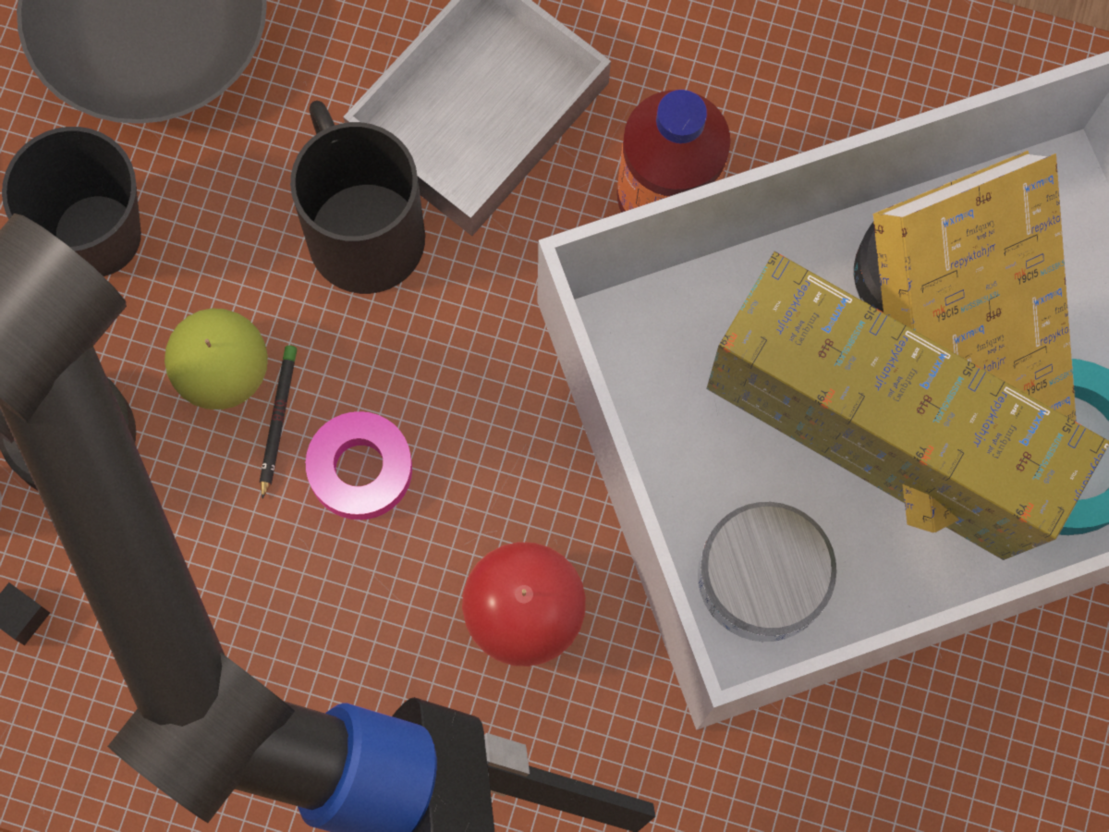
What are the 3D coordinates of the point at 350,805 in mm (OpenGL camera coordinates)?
(-102, -196, -1012)

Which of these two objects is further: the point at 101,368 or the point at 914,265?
the point at 914,265

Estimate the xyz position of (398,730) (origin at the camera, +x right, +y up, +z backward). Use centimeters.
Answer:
(-8.0, -16.2, -103.7)

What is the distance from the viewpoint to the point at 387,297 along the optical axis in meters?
1.34

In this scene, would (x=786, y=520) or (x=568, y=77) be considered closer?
(x=786, y=520)

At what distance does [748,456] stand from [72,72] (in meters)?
0.52

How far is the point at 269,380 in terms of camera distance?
52.08 inches

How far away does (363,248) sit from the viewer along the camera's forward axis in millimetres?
1253

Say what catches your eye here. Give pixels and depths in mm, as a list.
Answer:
- can (766,571): 1256 mm
- pen (277,418): 1308 mm

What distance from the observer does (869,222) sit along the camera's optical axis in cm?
135.4

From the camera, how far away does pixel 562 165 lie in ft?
4.48

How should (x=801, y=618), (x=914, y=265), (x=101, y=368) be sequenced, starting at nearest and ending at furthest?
1. (x=101, y=368)
2. (x=914, y=265)
3. (x=801, y=618)

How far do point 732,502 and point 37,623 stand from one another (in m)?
0.45

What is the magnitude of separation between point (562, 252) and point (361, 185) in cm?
18.7

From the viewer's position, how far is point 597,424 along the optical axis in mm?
1243

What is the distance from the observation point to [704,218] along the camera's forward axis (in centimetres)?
127.1

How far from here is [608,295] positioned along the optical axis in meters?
1.34

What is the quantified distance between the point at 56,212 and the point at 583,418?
37.7cm
